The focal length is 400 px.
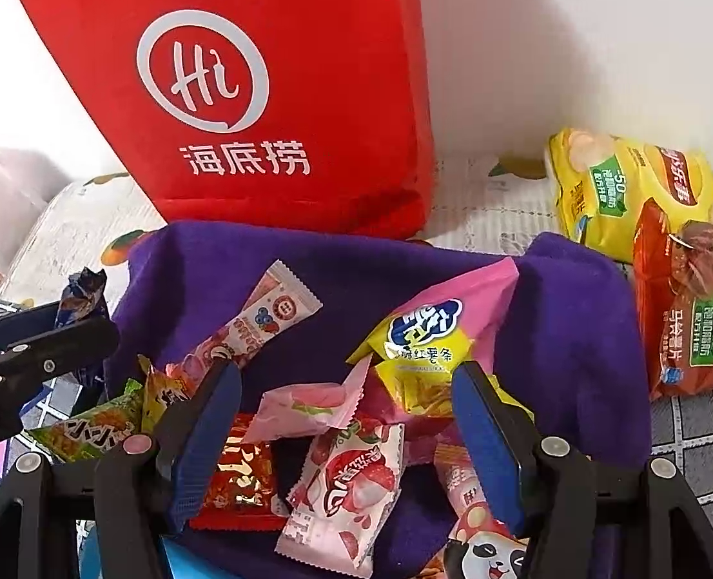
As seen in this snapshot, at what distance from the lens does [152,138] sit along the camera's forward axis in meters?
0.230

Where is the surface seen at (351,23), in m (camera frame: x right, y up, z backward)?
(-0.001, 0.119, -0.149)

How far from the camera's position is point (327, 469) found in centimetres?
17.1

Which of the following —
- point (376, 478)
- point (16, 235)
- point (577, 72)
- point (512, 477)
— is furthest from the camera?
point (16, 235)

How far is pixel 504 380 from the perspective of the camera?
0.214 meters

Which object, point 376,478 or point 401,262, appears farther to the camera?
point 401,262

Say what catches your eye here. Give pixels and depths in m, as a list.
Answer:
- red paper bag (242, 84): 0.183 m
- panda packet (474, 561): 0.132 m
- yellow-and-pink packet (423, 336): 0.177 m
- pink strawberry packet (345, 490): 0.159 m
- purple cloth (565, 316): 0.208 m

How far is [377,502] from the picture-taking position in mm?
151

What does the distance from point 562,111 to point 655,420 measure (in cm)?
25.4

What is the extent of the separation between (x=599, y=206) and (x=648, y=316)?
80mm

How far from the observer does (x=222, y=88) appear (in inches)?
7.33

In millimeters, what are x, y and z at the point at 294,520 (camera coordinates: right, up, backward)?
(-32, -123, -184)

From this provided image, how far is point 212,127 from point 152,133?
0.170 ft

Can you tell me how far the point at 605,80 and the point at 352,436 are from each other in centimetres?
32.6

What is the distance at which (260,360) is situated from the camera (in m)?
0.245

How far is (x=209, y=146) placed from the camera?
0.230 meters

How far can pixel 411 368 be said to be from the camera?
0.175 meters

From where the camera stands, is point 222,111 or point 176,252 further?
point 176,252
